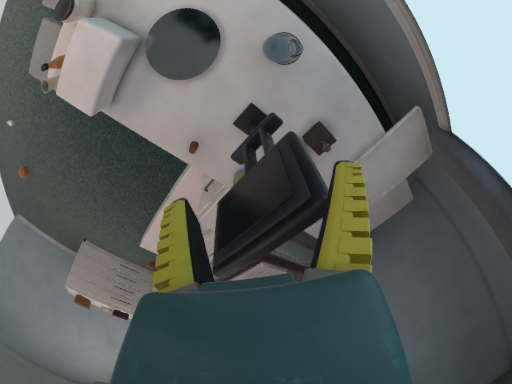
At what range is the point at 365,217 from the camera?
0.251ft

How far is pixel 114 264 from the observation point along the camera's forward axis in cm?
260.0

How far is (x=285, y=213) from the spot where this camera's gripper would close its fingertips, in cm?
11.5

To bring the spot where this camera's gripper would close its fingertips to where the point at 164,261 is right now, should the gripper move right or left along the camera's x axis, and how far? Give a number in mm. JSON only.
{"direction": "left", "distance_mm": 47}

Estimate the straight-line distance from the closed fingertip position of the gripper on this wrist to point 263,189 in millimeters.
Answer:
169

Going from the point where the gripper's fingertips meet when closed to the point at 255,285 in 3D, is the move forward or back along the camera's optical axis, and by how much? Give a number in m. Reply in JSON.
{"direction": "back", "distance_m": 0.086}

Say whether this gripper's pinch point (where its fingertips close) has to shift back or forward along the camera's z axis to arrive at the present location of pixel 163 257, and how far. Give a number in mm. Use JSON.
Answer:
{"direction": "back", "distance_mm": 56}

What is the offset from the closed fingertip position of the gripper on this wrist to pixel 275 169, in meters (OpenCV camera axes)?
(0.028, -0.039, 0.169)

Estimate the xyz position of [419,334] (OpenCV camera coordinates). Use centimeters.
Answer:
(160.3, 139.8, 104.9)

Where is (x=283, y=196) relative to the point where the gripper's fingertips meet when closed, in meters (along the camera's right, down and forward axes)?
(0.033, 0.003, 0.120)

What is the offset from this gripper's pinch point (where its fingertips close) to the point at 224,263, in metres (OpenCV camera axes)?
(-0.057, 0.118, 0.172)

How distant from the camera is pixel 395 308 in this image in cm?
142.1

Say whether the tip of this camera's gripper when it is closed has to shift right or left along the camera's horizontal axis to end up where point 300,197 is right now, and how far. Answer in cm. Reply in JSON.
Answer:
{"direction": "right", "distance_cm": 5.2}

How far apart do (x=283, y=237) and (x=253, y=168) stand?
0.567 ft

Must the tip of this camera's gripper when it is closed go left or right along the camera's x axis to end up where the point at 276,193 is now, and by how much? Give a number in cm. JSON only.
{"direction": "right", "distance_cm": 2.6}

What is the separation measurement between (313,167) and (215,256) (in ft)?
0.743

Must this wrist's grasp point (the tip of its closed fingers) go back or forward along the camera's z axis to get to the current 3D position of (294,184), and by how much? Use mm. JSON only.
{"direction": "forward", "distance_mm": 120}

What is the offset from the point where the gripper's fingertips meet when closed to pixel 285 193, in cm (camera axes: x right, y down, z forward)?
(3.6, -0.1, 11.9)

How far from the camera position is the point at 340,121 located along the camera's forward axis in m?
0.712
